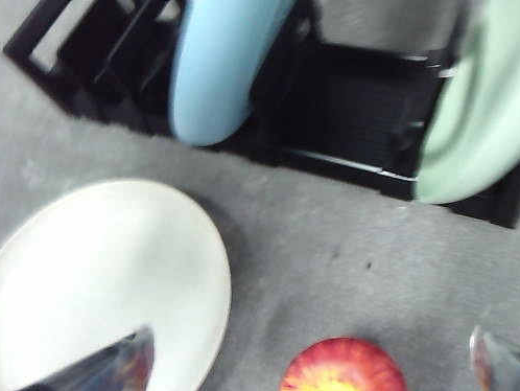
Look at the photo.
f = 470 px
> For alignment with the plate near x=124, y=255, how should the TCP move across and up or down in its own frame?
left by 14.2 cm, down by 6.0 cm
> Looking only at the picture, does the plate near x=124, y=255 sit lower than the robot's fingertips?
no
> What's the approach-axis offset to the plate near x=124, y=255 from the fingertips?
21.4 cm
